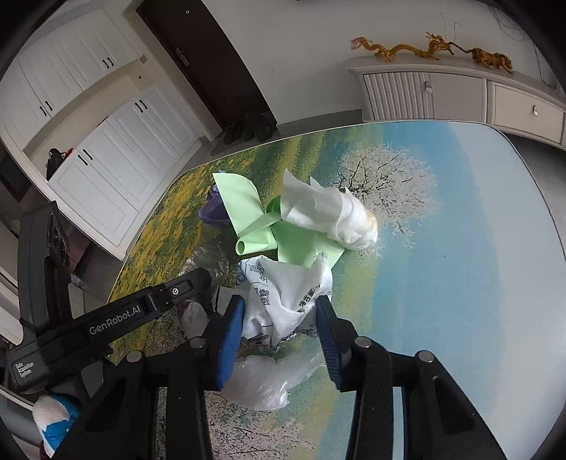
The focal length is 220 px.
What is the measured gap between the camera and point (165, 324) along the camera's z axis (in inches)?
7.62

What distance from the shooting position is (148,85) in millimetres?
1428

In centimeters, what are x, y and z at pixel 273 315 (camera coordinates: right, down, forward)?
(-0.3, 3.5, 10.5)

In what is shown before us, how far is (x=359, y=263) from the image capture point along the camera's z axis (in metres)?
0.144

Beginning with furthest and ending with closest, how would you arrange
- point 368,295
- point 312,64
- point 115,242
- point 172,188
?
1. point 115,242
2. point 312,64
3. point 172,188
4. point 368,295

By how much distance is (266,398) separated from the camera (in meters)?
0.093

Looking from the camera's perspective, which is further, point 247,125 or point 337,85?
point 247,125

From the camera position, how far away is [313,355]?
0.107 metres

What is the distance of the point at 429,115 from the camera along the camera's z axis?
65.3 cm

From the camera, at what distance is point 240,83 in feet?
5.143

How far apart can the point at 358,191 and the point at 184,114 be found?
91.94 inches

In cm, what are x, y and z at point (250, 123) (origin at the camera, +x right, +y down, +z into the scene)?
(-22.8, -95.5, 149.3)

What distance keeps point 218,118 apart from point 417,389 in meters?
2.531

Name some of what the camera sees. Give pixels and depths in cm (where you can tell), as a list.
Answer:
- white sideboard (460, 96)
- green paper (248, 209): 14.1 cm
- dark door (212, 64): 142.6 cm
- white printed plastic bag (287, 294): 11.0 cm
- crumpled white tissue (329, 209): 11.2 cm
- clear plastic bag (262, 382)

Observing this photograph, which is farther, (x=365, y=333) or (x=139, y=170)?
(x=139, y=170)

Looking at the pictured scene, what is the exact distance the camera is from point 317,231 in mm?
133

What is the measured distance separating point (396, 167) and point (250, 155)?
21.5cm

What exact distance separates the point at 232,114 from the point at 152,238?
2.113 m
